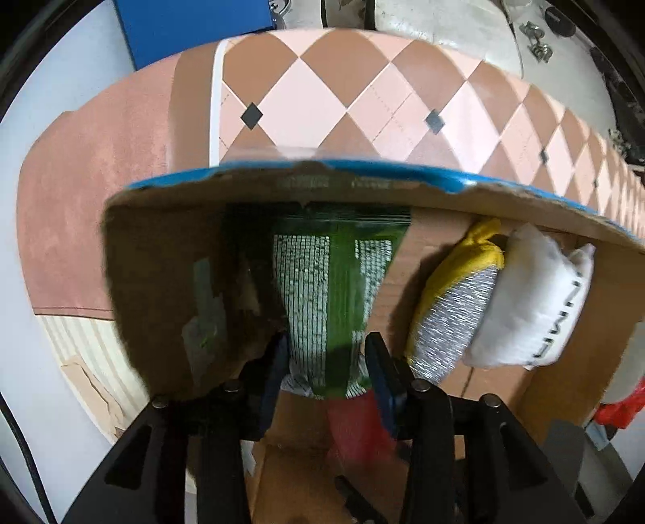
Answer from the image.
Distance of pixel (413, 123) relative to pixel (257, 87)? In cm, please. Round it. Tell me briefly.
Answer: As the crow flies, pixel (257, 87) to pixel (413, 123) is 10 cm.
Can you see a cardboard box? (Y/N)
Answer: Y
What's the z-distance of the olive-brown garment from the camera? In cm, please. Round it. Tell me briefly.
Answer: I don't see an olive-brown garment.
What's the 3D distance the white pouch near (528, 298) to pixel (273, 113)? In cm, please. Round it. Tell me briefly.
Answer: The real-world distance between the white pouch near (528, 298) and pixel (273, 113) is approximately 19 cm.
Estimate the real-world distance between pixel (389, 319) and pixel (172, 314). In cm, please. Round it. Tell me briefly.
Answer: The Euclidean distance from pixel (389, 319) to pixel (172, 314) measures 13 cm.
